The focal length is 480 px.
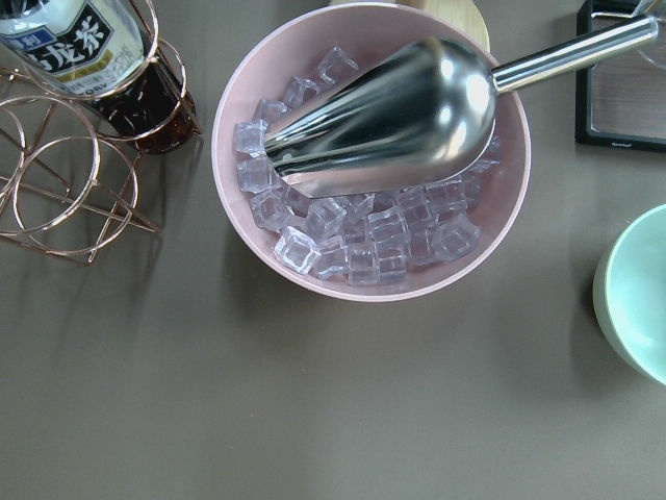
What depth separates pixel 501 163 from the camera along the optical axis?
32.7 centimetres

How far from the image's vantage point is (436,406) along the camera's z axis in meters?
0.36

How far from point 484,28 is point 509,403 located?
312 mm

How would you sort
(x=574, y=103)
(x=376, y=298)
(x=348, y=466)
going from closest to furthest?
(x=376, y=298), (x=348, y=466), (x=574, y=103)

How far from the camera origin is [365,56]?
0.36 meters

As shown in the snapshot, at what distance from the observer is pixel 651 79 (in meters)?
0.41

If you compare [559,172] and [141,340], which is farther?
[559,172]

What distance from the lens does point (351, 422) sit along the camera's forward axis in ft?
1.19

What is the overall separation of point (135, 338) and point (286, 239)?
15.3cm

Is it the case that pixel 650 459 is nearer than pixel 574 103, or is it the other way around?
pixel 650 459

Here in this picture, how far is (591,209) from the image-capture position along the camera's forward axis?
0.39 meters

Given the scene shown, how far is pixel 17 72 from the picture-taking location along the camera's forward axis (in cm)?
41.3

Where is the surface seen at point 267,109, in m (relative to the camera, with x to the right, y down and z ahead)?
(-0.047, -0.099, 0.344)

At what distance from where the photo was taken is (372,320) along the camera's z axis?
0.38m

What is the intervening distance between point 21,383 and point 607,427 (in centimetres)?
44.5

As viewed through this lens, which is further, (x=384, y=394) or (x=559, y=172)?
(x=559, y=172)

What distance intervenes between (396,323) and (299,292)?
0.264 feet

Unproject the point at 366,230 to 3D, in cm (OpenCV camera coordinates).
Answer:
(2.2, -1.2, 33.3)

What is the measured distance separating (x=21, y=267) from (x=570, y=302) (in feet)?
1.44

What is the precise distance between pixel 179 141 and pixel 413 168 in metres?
0.20

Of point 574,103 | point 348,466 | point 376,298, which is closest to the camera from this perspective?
point 376,298

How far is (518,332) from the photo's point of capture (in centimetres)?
37.5

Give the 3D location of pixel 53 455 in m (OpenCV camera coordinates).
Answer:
(-0.208, 0.154, 0.356)
